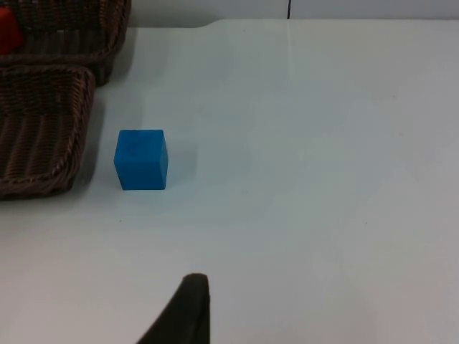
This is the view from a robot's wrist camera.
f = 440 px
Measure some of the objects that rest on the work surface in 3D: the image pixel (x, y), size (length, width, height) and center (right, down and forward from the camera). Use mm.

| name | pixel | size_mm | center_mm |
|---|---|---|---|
| blue cube | [141, 160] | [52, 49, 50] | [-96, -11, 495] |

